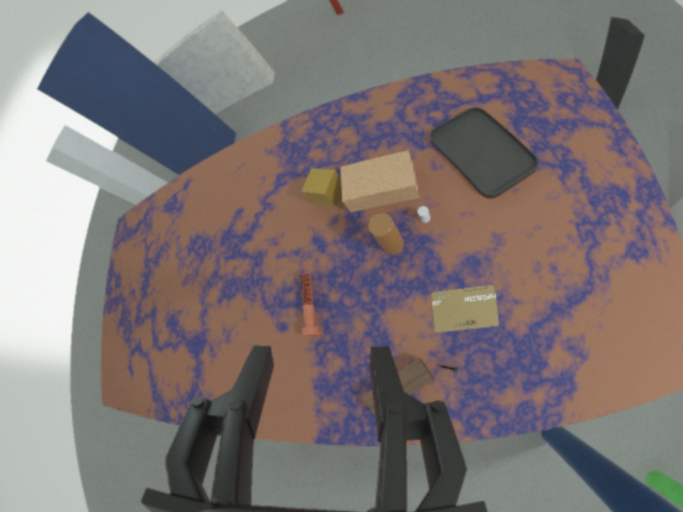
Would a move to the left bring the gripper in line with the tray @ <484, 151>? Nope.
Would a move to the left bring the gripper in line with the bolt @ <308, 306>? Yep.
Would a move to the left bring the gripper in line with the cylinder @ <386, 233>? Nope.
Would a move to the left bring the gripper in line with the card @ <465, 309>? Nope.
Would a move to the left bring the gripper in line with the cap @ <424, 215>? Nope.
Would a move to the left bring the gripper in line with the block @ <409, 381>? Nope.
